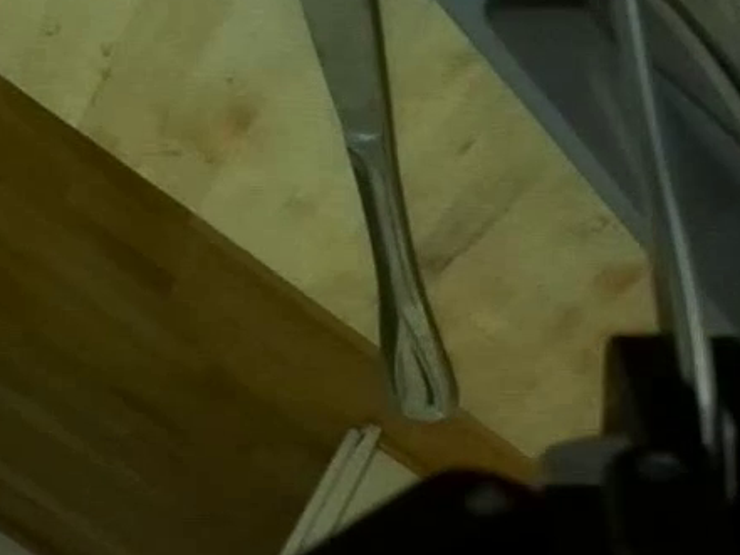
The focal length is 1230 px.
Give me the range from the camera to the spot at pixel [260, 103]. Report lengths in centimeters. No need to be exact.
approximately 39 centimeters

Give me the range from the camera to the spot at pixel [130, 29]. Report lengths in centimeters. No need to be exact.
approximately 39 centimeters

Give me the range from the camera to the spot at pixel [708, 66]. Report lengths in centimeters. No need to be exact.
approximately 30 centimeters

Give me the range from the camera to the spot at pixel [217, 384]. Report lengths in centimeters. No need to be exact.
approximately 215 centimeters

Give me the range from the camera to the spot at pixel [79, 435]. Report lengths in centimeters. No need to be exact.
approximately 242 centimeters

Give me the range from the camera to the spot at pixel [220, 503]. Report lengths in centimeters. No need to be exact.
approximately 239 centimeters

